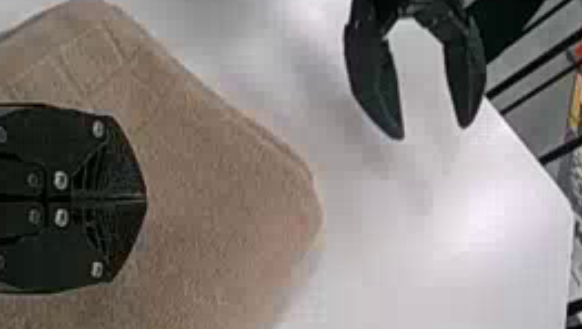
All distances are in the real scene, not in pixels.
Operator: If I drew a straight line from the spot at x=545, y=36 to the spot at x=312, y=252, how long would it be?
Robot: 4650 millimetres.
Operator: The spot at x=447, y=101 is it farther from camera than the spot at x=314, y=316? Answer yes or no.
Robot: Yes.
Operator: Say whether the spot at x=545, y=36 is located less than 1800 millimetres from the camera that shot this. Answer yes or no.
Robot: No.
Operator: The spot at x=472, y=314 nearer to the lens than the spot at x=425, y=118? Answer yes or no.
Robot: Yes.
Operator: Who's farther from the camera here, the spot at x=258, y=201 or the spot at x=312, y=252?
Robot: The spot at x=312, y=252.
